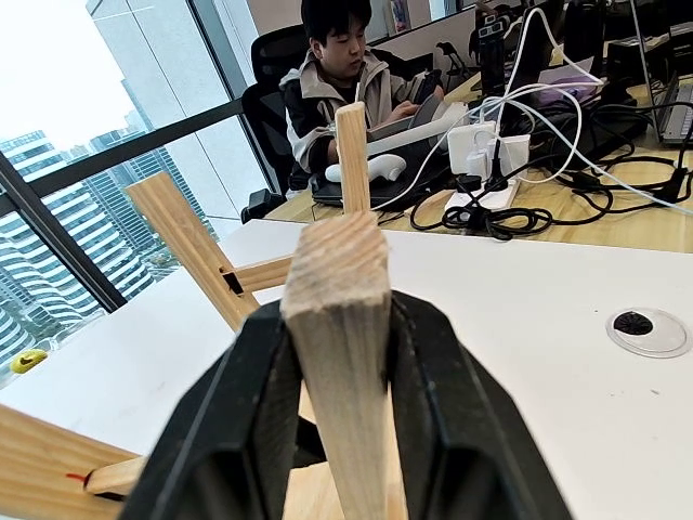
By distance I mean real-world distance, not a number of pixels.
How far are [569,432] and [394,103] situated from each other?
125.6 cm

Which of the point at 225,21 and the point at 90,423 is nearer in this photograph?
the point at 90,423

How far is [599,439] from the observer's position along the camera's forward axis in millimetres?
229

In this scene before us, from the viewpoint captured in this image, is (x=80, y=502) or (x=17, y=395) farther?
(x=17, y=395)

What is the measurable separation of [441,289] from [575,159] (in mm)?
355

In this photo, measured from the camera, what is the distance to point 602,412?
0.242 meters

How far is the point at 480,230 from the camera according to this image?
1.606 ft

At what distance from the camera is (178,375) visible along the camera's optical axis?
418 mm

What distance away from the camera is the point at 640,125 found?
587mm

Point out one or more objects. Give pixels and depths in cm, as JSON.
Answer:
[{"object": "long leaning wooden leg", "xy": [336, 291], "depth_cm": 7.0}]

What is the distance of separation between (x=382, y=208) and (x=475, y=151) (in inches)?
7.46

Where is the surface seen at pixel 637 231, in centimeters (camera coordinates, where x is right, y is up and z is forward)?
(35.1, 5.9, 39.5)

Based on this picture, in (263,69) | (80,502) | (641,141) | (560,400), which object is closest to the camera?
(80,502)

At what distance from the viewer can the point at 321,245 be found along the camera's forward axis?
0.270 ft

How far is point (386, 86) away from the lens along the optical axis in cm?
116.8

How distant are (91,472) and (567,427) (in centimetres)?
29.8

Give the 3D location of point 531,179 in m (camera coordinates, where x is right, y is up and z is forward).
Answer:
(0.317, 0.173, 0.563)

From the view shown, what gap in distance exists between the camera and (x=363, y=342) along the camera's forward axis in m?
0.075
